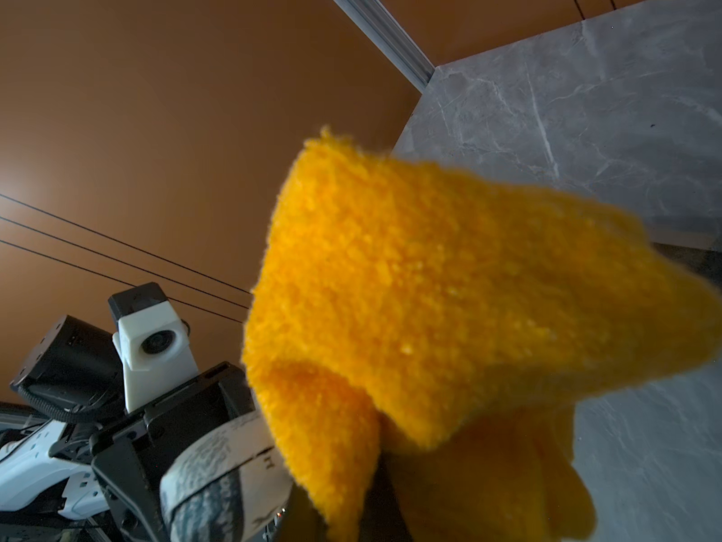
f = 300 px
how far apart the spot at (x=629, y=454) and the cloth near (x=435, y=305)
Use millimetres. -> Estimated: 292 millimetres.
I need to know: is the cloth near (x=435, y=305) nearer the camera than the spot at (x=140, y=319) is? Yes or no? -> Yes
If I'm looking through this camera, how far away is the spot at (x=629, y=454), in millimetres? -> Roughly 244 millimetres from the viewpoint.
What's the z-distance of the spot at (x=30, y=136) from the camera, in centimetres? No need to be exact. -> It's roughly 47 centimetres from the lens.
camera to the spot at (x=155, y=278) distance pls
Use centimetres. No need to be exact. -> Somewhere near 62 centimetres.
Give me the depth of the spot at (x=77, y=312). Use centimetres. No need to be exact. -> Roughly 58 centimetres from the viewpoint.
